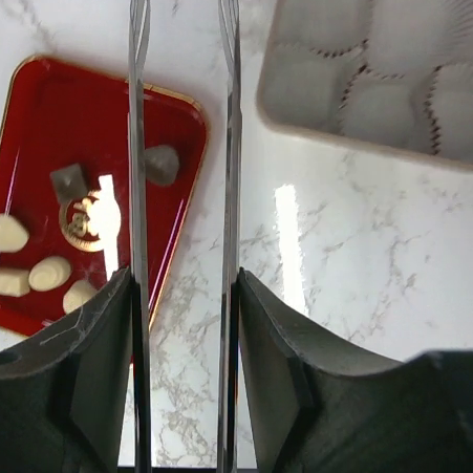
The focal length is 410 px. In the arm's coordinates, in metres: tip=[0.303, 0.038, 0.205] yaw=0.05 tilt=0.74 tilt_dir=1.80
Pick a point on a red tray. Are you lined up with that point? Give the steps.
Red tray: at (64, 119)
Where the gripper would land, going straight down: (224, 215)
Gap right in the image ≈ -0.134 m
Gap up in the image ≈ 0.081 m
Image right, in the arm's axes = (cos(yaw), sin(yaw)) = (cos(0.05), sin(0.05)) = (0.999, 0.050)
Image up, in the arm's axes = (-sin(yaw), cos(yaw)) = (-0.050, 0.999)
Move = gap right * image right + gap up * image up = -0.134 * (0.999, 0.050) + 0.081 * (-0.050, 0.999) = (-0.138, 0.074) m
Target = tip + move = (0.303, 0.038) + (-0.138, 0.074) = (0.165, 0.112) m
Length of the move = sqrt((-0.138)^2 + 0.074^2) = 0.157 m
Lined up (within 0.02 m)? 0.157 >= 0.02, so no
